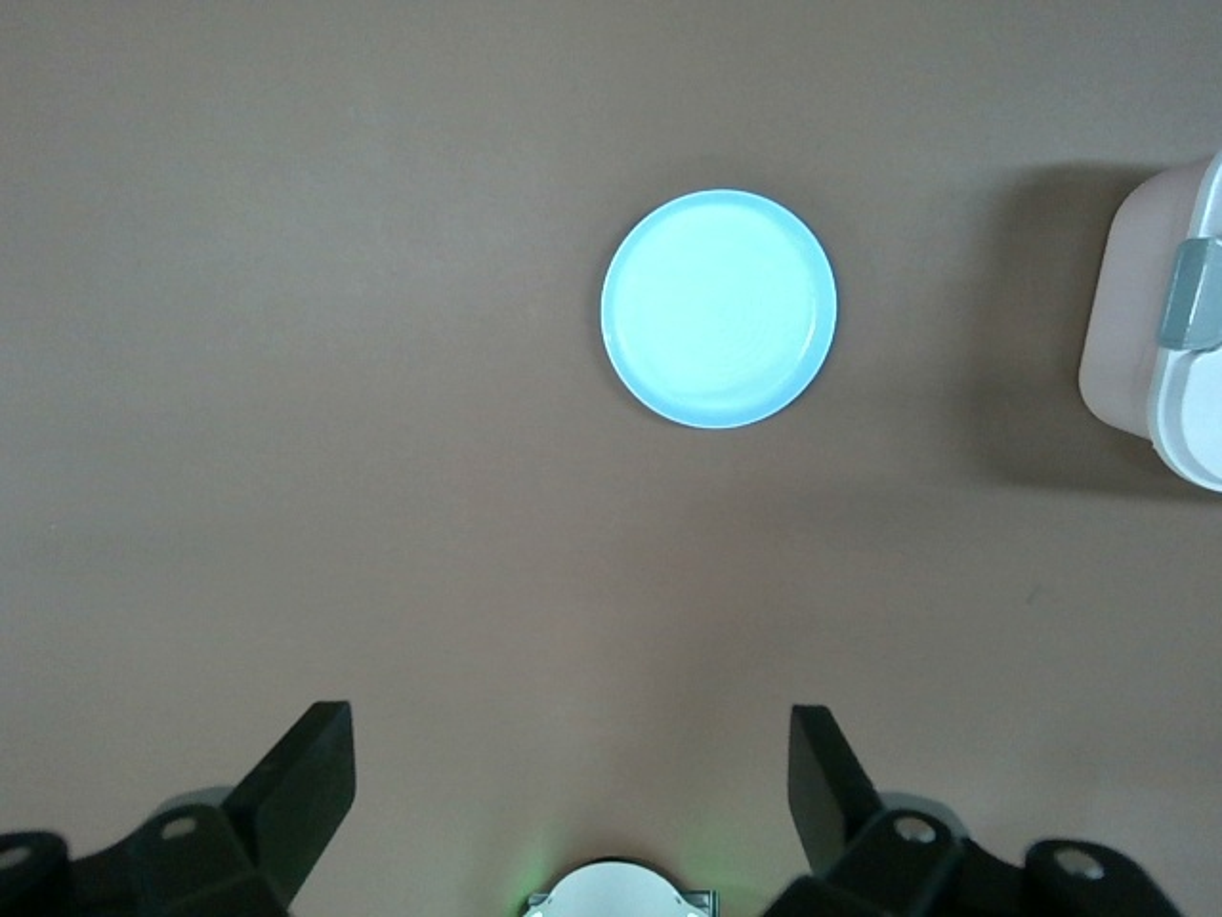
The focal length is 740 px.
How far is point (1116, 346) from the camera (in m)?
0.53
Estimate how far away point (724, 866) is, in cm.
71.7
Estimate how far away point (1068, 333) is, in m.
0.59
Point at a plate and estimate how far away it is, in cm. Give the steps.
Location: (718, 291)
Opposite edges: (718, 190), (718, 426)
Span in the image = 426 - 190 = 236 px
Actual span ≈ 18.4 cm
Depth = focal length · actual span / span in the image = 740 · 18.4 / 236 = 57.7 cm
